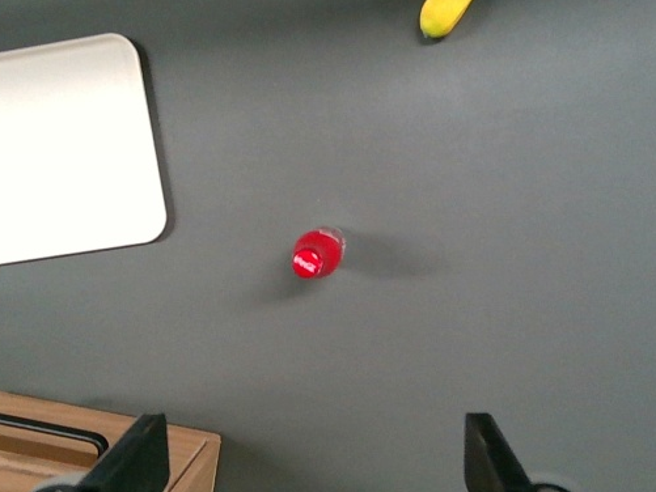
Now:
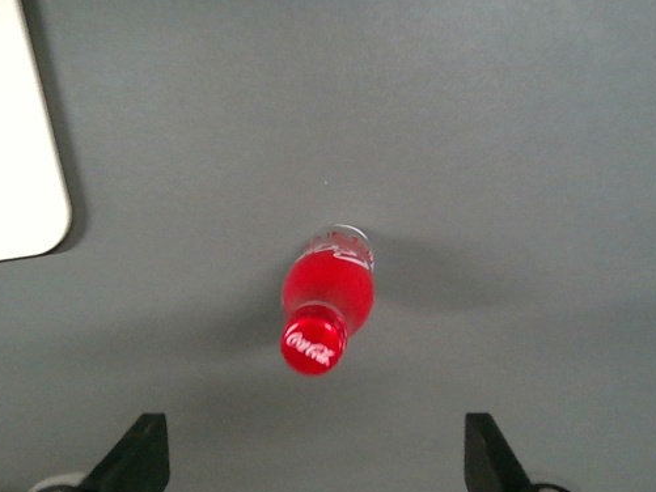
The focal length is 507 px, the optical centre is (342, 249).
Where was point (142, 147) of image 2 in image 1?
[210, 179]
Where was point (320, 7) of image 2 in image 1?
[315, 100]
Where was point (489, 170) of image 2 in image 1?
[415, 193]
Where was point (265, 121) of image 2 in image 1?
[283, 164]
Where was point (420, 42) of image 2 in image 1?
[373, 120]
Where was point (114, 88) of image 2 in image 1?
[196, 145]
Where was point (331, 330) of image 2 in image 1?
[314, 256]
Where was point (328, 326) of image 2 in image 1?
[313, 255]
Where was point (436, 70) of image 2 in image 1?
[383, 135]
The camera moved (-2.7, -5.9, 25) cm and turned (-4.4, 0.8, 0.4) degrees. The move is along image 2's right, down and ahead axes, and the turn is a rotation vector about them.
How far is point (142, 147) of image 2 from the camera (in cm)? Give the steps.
Same point in image 1: (210, 179)
Lens distortion: small
Corrected for the turn = (210, 179) rotated by (4.4, -0.8, -0.4) degrees = (200, 139)
Shift in x = 200 - 142 = 58 px
Pixels from centre = 200 - 342 = -142 px
Depth = (focal length * move right - pixels from centre * move ahead) / shift = (507 * (-2.7) - (-142) * 25) / 58 = (-1368.9 - (-3550)) / 58 = 2181.1 / 58 = 37.6 cm
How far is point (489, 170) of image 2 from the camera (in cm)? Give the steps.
Same point in image 1: (415, 193)
Lens distortion: small
Corrected for the turn = (415, 193) rotated by (4.4, -0.8, -0.4) degrees = (408, 153)
Shift in x = 408 - 489 = -81 px
Pixels from centre = 408 - 342 = 66 px
Depth = (focal length * move right - pixels from centre * move ahead) / shift = (507 * (-2.7) - 66 * 25) / (-81) = (-1368.9 - 1650) / (-81) = -3018.9 / (-81) = 37.3 cm
